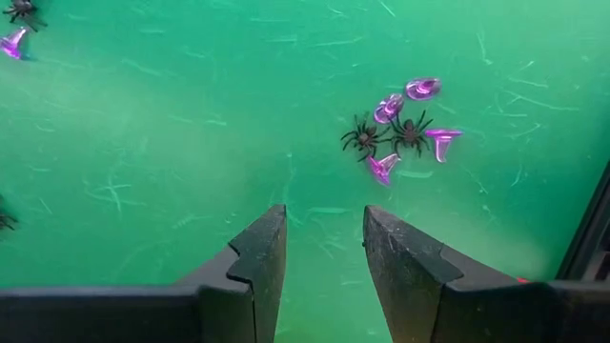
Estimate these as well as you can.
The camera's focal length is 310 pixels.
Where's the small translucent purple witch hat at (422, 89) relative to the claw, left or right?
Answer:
right
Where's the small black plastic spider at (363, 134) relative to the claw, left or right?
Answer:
right
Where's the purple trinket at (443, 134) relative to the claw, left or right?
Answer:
right
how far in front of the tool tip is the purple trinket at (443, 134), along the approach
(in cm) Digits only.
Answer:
11.1
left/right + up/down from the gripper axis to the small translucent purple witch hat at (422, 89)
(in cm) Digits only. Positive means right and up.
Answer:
(7.1, 3.3)
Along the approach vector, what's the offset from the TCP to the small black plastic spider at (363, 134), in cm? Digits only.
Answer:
11.4
